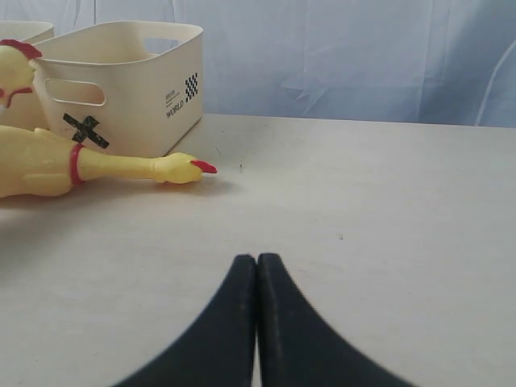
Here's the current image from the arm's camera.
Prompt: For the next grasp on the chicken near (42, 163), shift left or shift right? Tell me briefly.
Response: My answer: left.

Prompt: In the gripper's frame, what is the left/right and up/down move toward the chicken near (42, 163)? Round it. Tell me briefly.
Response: Move 24cm left and 7cm down.

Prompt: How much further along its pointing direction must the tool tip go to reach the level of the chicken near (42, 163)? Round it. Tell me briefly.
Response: 33cm forward.

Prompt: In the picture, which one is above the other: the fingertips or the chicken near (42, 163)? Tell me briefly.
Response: The chicken near (42, 163) appears above the fingertips in the picture.

